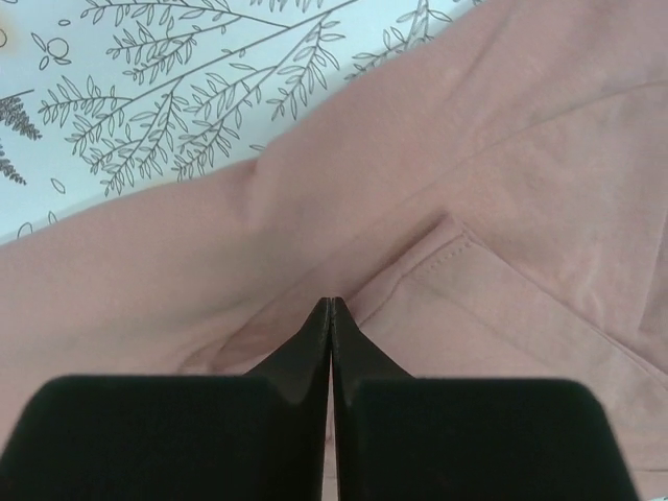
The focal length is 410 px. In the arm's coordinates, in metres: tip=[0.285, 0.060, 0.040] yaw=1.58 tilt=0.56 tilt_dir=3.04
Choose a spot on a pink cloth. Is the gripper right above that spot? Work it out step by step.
Pink cloth: at (474, 193)
Going straight down, the gripper lands at: (327, 285)
Error right in the picture ≈ 0.058 m
Error up in the picture ≈ 0.037 m
Picture right, in the arm's axes = (cos(yaw), sin(yaw)) = (cos(1.58), sin(1.58)) = (-0.009, 1.000)
Picture up, in the arm's axes = (-sin(yaw), cos(yaw)) = (-1.000, -0.009)
Move = error right · picture right + error up · picture up = 0.058 · (-0.009, 1.000) + 0.037 · (-1.000, -0.009) = (-0.038, 0.058) m
New position = tip + move = (0.285, 0.060) + (-0.038, 0.058) = (0.247, 0.118) m
Length of the move = √((-0.038)² + 0.058²) = 0.069 m
Lined up (within 0.02 m)? 0.069 ≥ 0.02, so no
